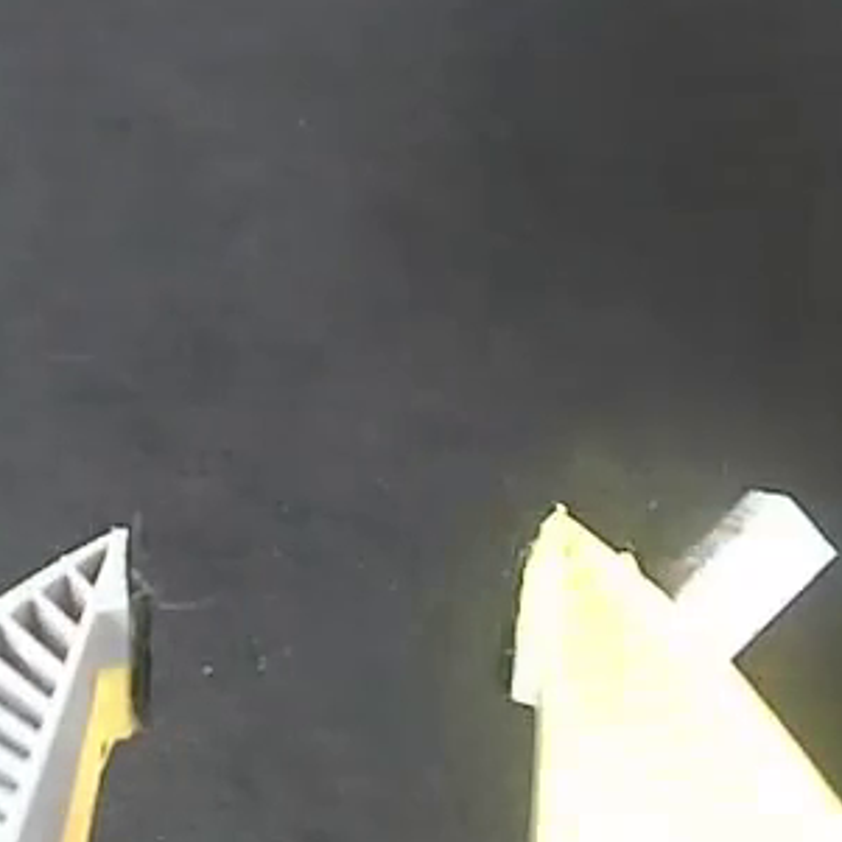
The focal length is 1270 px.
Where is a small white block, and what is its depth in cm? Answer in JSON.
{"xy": [751, 566], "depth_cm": 25.9}
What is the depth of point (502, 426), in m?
0.265
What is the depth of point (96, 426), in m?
0.269
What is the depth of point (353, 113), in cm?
27.3
